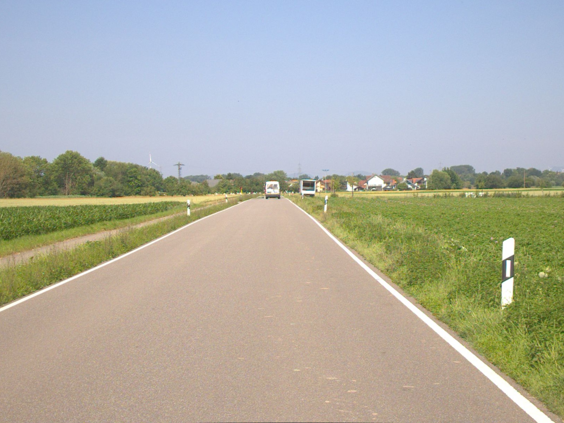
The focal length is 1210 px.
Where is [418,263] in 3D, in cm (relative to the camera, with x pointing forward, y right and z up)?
(2014, 228, -86)

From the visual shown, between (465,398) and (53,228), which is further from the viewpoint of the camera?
(53,228)

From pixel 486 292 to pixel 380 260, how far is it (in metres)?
11.0

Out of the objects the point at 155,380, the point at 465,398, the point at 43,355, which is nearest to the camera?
the point at 465,398

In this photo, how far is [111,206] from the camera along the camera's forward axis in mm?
68076

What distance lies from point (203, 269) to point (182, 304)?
716 centimetres

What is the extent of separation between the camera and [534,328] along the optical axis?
1126cm

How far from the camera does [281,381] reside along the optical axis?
9.65 meters

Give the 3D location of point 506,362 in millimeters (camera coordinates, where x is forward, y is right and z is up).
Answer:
(10657, 1981, -1326)

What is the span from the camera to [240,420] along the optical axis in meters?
7.93

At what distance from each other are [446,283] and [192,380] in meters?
7.92

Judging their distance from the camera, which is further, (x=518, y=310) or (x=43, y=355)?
(x=518, y=310)

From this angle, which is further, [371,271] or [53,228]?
[53,228]

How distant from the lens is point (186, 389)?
9153mm

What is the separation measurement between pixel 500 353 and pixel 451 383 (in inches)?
65.8

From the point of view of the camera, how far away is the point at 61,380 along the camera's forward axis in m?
9.89

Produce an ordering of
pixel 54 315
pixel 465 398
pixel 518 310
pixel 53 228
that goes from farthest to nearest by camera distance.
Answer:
pixel 53 228 → pixel 54 315 → pixel 518 310 → pixel 465 398

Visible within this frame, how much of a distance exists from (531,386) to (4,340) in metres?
5.96

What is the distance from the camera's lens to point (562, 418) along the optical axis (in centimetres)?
820

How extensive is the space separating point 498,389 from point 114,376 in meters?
3.09

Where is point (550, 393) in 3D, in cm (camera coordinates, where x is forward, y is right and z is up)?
(900, 200, -134)

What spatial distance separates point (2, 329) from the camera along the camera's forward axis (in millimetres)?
13940

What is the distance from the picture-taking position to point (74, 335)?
42.8 feet
